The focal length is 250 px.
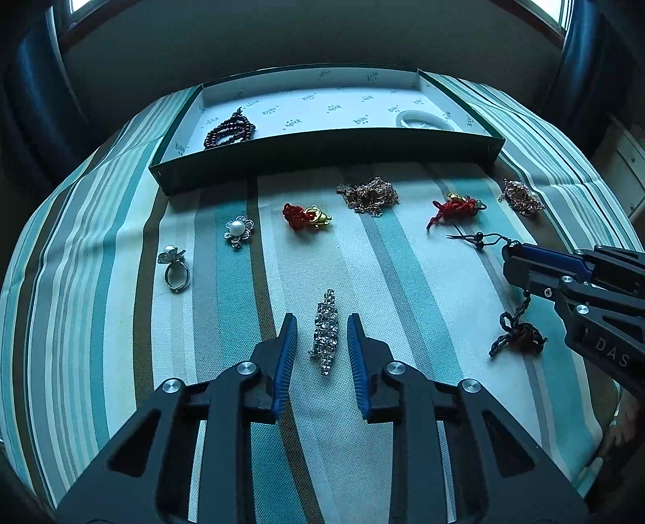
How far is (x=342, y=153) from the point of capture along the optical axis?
18.1 centimetres

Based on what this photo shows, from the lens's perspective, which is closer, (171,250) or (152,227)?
(171,250)

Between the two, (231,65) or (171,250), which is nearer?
(171,250)

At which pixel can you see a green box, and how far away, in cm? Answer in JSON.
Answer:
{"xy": [323, 146], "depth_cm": 17.1}

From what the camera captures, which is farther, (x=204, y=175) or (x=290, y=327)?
(x=204, y=175)

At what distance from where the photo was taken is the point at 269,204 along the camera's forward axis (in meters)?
0.170

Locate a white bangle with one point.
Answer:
(423, 117)

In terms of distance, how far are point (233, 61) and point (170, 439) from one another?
31.36 inches

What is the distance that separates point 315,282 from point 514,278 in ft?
0.408

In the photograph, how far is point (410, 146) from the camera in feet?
0.594

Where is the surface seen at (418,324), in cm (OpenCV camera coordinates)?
(5.3, 3.5, 12.6)

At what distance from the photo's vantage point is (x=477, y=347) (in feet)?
0.382

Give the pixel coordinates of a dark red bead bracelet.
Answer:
(229, 130)

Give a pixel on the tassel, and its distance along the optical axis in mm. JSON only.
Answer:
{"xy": [521, 337], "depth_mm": 115}

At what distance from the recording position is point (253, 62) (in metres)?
0.519

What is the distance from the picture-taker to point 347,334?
121 millimetres

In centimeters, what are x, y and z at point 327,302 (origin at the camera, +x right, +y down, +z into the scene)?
(0.3, 2.1, 12.7)

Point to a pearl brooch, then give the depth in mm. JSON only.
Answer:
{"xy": [239, 229], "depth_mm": 153}

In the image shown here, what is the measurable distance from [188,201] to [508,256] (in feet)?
0.776

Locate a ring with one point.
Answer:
(176, 271)

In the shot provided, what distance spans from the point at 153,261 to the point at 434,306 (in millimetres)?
187

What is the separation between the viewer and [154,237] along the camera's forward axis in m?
0.157

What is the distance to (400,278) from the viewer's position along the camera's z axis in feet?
0.460
